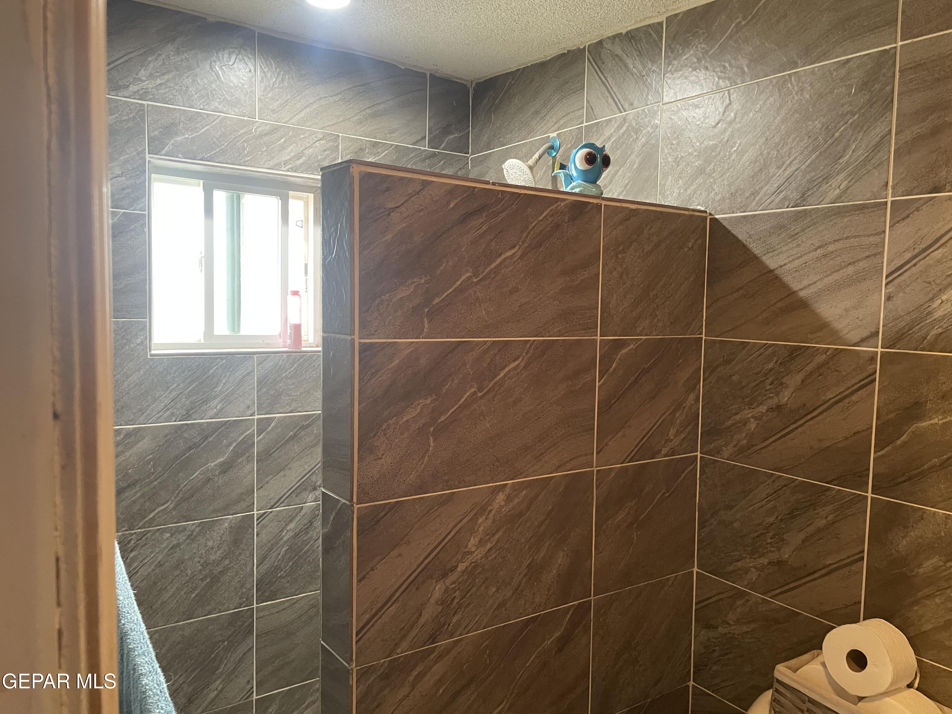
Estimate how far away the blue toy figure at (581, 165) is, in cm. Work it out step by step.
Edge pixels: (555, 168), (608, 168)
Actual size ~ 12.5 cm
Size in the image = 608 - 555 = 53 px
Focal length ~ 720 px
Distance = focal length * actual size / size in the image = 720 * 12.5 / 53 = 169.8 cm
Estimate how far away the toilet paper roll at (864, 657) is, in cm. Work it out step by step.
Edge pixels: (823, 657), (915, 657)
Actual size ~ 17.8 cm
Size in the image = 915 - 823 = 92 px
Distance = focal length * actual size / size in the image = 720 * 17.8 / 92 = 139.3 cm
